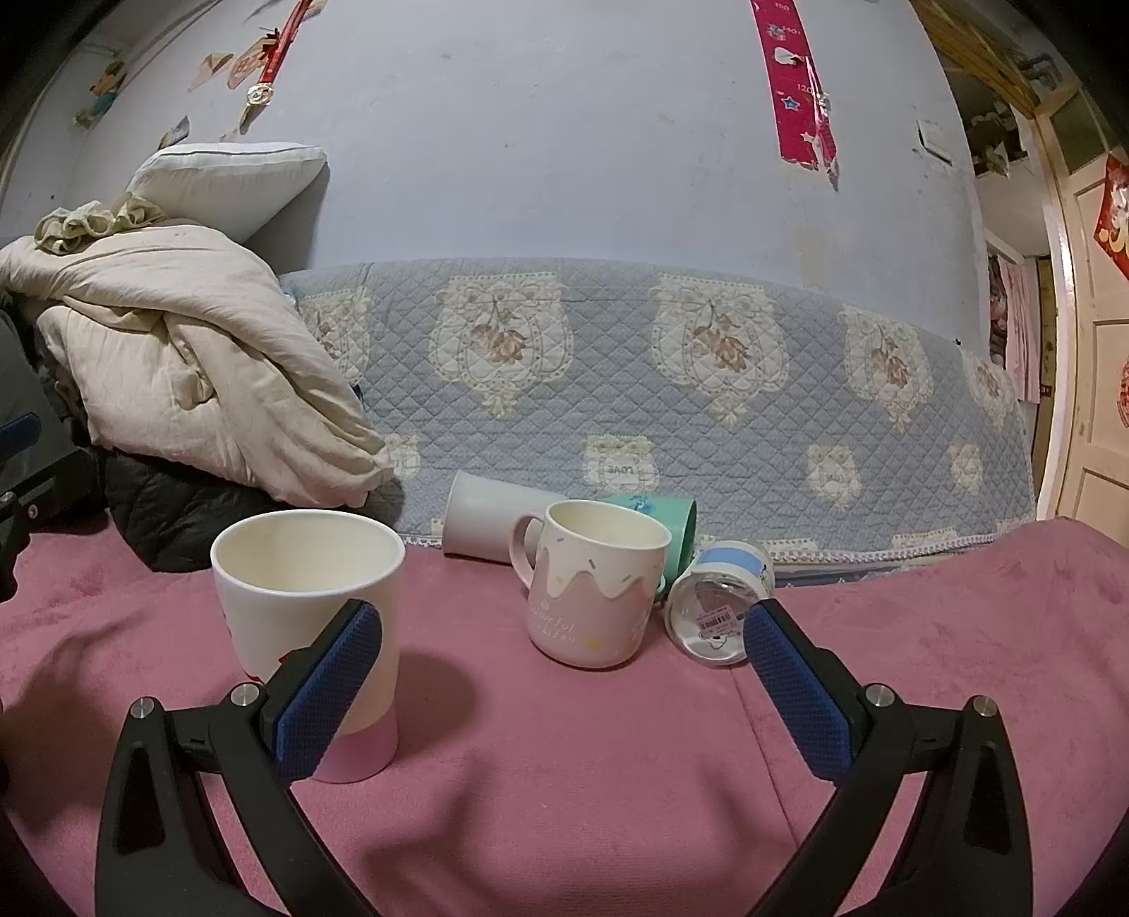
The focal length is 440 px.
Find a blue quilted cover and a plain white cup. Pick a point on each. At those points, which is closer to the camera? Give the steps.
Blue quilted cover: pixel (825, 431), depth: about 50.7 cm
Plain white cup: pixel (484, 507), depth: about 37.8 cm
Compare the depths: 37.8 < 50.7
Closer to the camera: plain white cup
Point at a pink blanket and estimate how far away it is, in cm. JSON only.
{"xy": [542, 788], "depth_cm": 16.6}
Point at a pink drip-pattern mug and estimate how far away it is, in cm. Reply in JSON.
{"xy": [601, 555], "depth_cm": 23.8}
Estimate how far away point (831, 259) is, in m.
0.563
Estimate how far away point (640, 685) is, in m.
0.255
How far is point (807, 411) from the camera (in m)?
0.511
